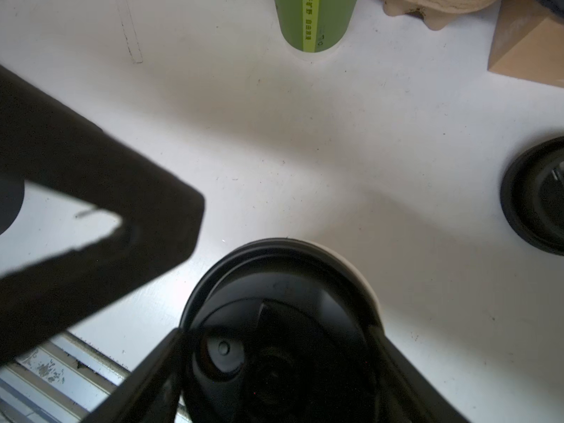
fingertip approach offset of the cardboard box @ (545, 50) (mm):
151
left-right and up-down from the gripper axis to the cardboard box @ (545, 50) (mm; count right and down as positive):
(212, -106)
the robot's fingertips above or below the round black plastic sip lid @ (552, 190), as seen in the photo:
below
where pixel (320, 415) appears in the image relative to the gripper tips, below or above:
below
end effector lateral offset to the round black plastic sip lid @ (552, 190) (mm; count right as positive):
210
